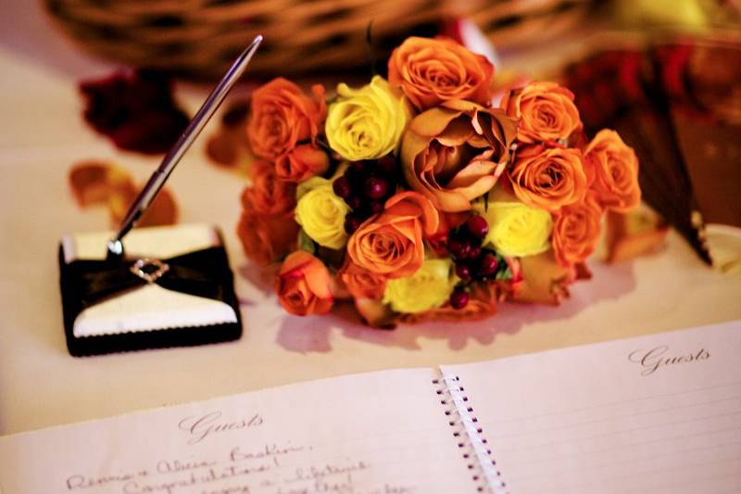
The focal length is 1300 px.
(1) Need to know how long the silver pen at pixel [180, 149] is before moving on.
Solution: 13.7 cm
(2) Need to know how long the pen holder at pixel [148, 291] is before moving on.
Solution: 8.9 cm
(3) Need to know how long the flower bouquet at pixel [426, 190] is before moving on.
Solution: 20.2 cm
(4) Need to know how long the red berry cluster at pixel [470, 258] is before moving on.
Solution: 4.8 cm
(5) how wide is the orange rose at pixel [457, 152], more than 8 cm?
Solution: No
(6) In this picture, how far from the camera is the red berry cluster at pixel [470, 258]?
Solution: 66.6 cm
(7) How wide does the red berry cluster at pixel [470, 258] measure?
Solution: 2.5 cm
